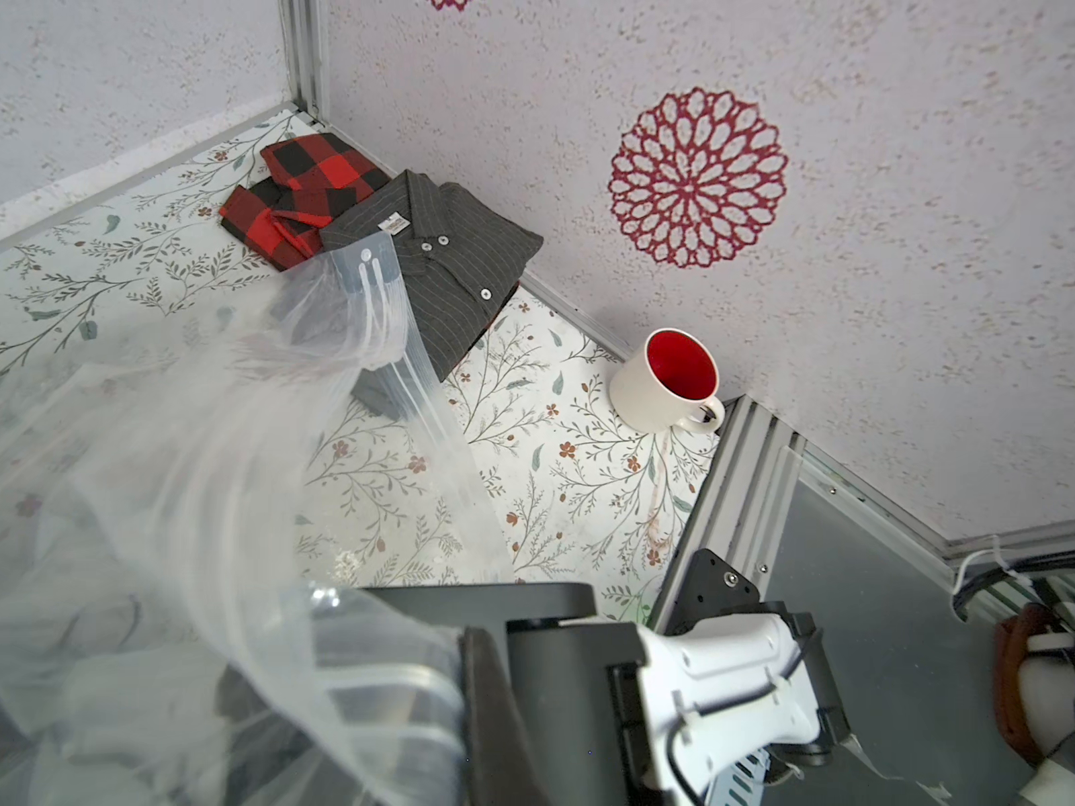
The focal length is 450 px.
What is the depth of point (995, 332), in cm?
40.0
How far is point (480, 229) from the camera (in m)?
0.54
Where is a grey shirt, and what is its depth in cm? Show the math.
Position in the image: (466, 250)
Edges: (384, 186), (495, 314)
Size in the image = √((495 - 384)² + (314 - 186)²) = 169 px
Physical size ≈ 20.5 cm
Distance = focal length × physical size / size in the image = 450 × 20.5 / 169 = 54.6 cm
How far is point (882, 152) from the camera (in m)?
0.37
